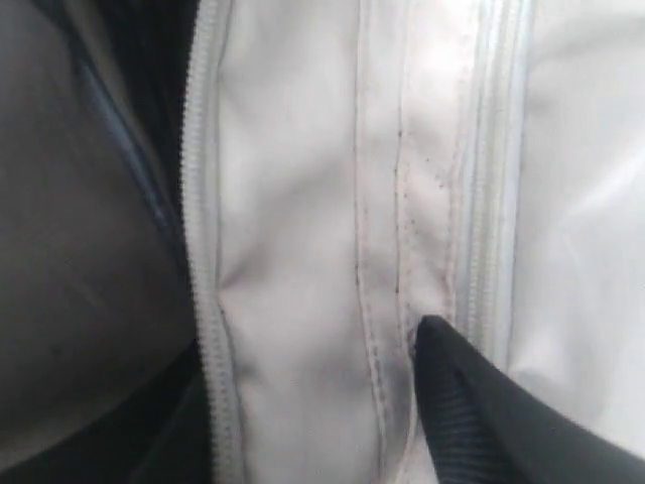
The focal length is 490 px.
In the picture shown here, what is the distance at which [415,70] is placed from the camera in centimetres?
12.3

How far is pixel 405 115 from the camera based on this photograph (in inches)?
4.78

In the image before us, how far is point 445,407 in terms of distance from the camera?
0.314 feet

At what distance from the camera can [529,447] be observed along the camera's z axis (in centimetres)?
6.7

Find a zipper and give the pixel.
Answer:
(207, 253)

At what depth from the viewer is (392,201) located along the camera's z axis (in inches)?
4.69

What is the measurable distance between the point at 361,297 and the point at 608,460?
0.061 metres

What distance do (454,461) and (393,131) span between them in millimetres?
72

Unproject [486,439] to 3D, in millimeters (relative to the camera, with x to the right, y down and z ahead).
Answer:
(25, 33, 75)

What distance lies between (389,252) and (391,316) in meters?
0.015

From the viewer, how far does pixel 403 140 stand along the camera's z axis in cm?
12.1

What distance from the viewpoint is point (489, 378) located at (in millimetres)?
87

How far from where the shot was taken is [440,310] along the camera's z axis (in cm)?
12.3

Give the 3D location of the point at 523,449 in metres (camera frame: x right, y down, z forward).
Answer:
(0.027, 0.030, 0.066)
